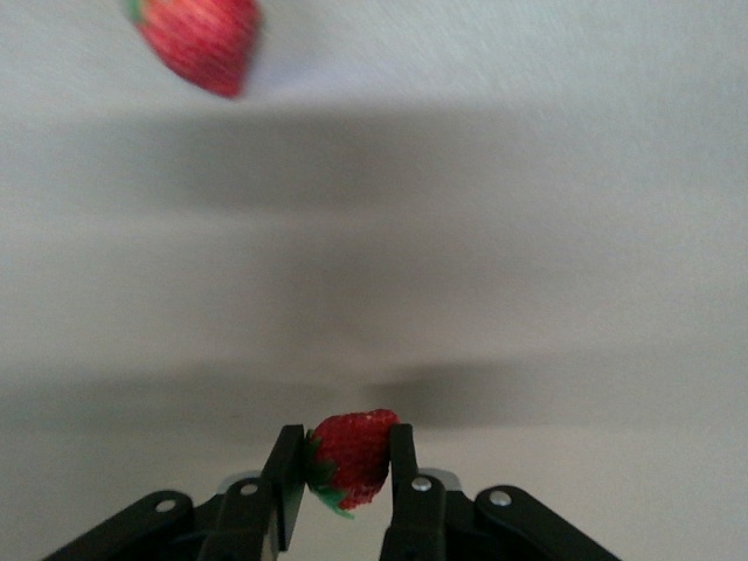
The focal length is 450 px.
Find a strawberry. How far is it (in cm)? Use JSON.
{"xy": [352, 457], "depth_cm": 14.1}
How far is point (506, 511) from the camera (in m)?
0.104
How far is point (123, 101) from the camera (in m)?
0.143
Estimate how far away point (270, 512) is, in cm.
10.9
